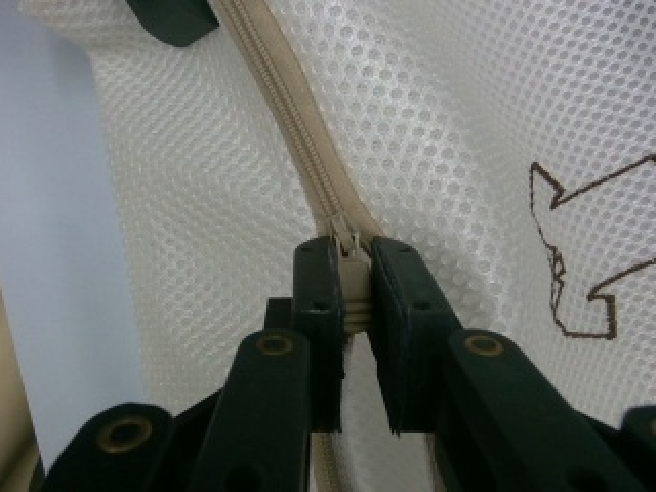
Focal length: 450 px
Say the depth of the surface at [476, 54].
a. 0.11 m
b. 0.16 m
c. 0.05 m
d. 0.07 m
=> b.
Say the depth of the surface at [52, 273].
a. 0.10 m
b. 0.15 m
c. 0.06 m
d. 0.24 m
=> b.
Say the depth of the surface at [583, 154].
a. 0.09 m
b. 0.15 m
=> b.
